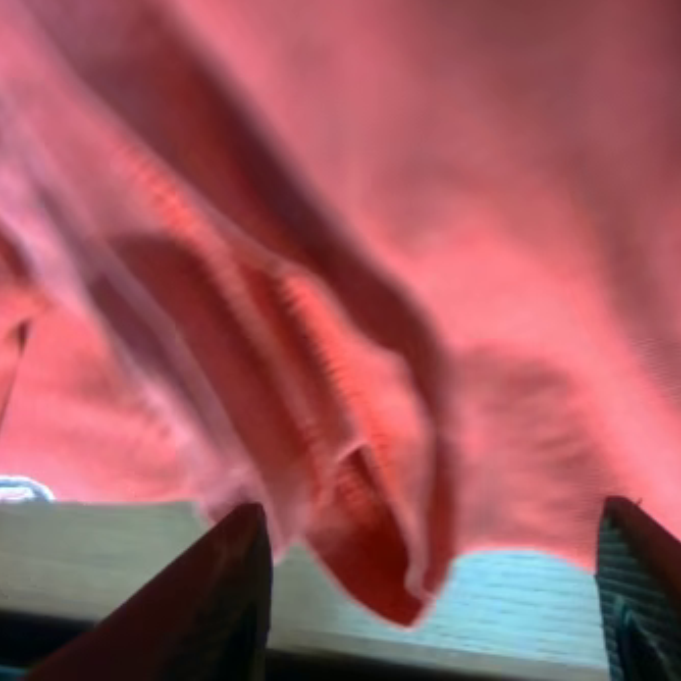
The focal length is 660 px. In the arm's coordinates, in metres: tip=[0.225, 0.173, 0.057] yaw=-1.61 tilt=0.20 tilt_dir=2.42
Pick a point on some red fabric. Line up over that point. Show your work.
Red fabric: at (529, 231)
Where the gripper would land: (468, 308)
Offset right in the picture ≈ 0.012 m
Offset up in the picture ≈ 0.019 m
Picture right, in the arm's axes = (cos(yaw), sin(yaw)) = (cos(-1.61), sin(-1.61)) = (-0.039, -0.999)
Picture up, in the arm's axes = (-sin(yaw), cos(yaw)) = (0.999, -0.039)
Move = offset right · picture right + offset up · picture up = 0.012 · (-0.039, -0.999) + 0.019 · (0.999, -0.039) = (0.019, -0.013) m
New position = tip + move = (0.225, 0.173) + (0.019, -0.013) = (0.244, 0.160) m
Distance to move = √(0.019² + (-0.013)²) = 0.023 m
Lined up before the move (within 0.02 m)? 0.023 ≥ 0.02, so no
